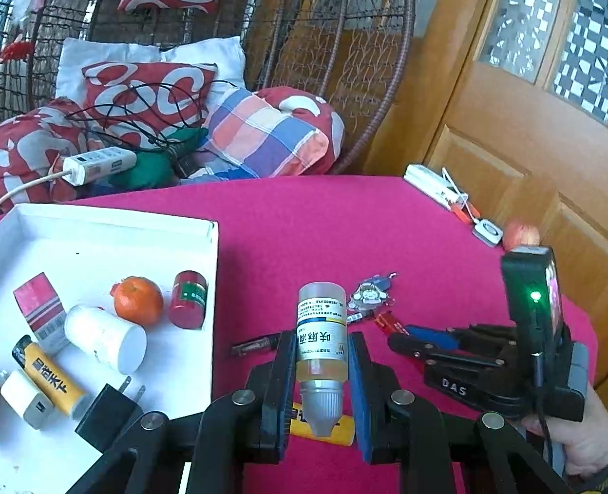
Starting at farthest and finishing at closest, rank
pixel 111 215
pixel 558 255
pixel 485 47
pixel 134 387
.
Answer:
pixel 485 47 > pixel 558 255 > pixel 111 215 > pixel 134 387

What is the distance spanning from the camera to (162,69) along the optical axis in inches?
25.24

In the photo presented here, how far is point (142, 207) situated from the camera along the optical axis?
341mm

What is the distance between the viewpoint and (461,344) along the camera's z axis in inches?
9.02

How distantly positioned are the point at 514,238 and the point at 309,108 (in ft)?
1.54

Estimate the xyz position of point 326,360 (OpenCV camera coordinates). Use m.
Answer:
(0.008, 0.041, 0.103)

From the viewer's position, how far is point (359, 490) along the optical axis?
14.9 centimetres

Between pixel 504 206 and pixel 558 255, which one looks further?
pixel 504 206

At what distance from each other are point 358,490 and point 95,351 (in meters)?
0.20

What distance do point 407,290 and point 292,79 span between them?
2.314ft

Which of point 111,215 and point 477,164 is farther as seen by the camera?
point 477,164

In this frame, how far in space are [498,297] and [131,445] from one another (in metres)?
0.47

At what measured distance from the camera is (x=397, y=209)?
0.53 metres

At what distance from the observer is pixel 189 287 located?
8.78 inches

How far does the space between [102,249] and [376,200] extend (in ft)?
1.45

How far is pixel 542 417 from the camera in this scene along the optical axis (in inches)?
4.48

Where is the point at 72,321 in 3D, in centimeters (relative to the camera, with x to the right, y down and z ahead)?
(-16.0, 4.7, 15.7)

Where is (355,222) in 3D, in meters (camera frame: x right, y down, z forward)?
(0.075, -0.036, 0.439)

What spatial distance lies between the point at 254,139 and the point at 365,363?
535 mm

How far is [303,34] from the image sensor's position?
738 millimetres

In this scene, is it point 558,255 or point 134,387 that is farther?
point 558,255

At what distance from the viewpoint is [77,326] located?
0.15 m

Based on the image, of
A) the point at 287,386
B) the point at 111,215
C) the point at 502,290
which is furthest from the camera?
the point at 502,290
